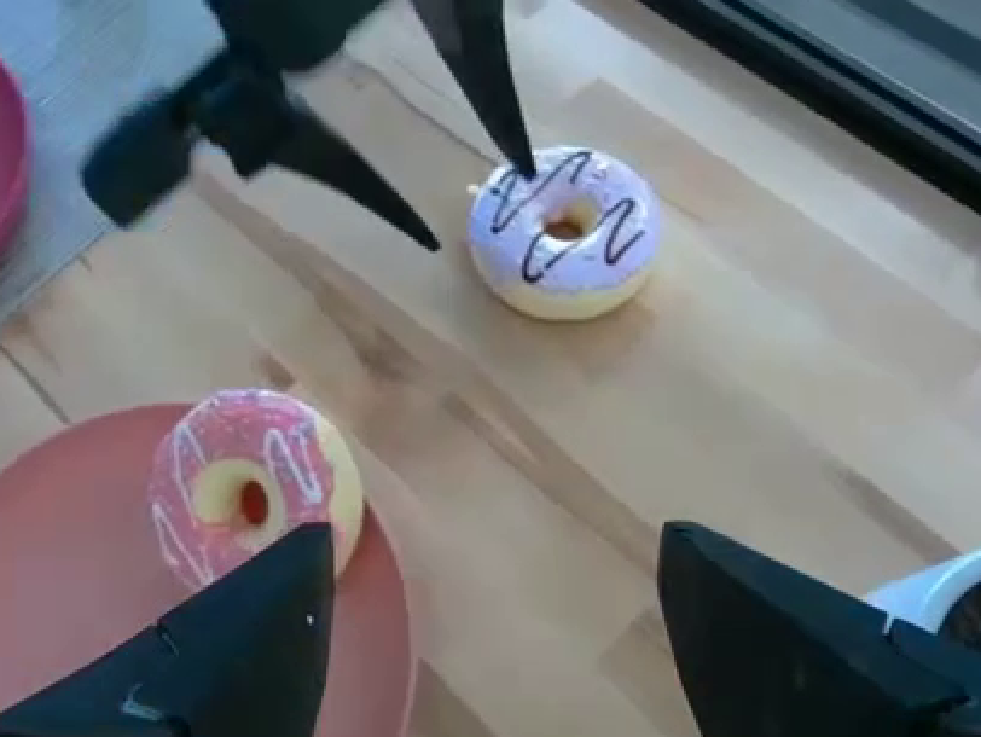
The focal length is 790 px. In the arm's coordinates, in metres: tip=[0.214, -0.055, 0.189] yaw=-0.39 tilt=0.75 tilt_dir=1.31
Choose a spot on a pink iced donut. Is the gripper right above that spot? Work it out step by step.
Pink iced donut: at (252, 491)
Going straight down, the gripper lands at: (531, 684)
Offset right in the image ≈ -0.100 m
Offset up in the image ≈ 0.066 m
Image right, in the arm's axes = (cos(yaw), sin(yaw)) = (cos(-0.39), sin(-0.39)) = (0.925, -0.380)
Image up, in the arm's axes = (-sin(yaw), cos(yaw)) = (0.380, 0.925)
Move = offset right × image right + offset up × image up = -0.100 × (0.925, -0.380) + 0.066 × (0.380, 0.925) = (-0.067, 0.099) m
New position = tip + move = (0.214, -0.055) + (-0.067, 0.099) = (0.147, 0.044) m
Length of the move = √((-0.067)² + 0.099²) = 0.120 m
Lined up (within 0.02 m)? 0.120 ≥ 0.02, so no
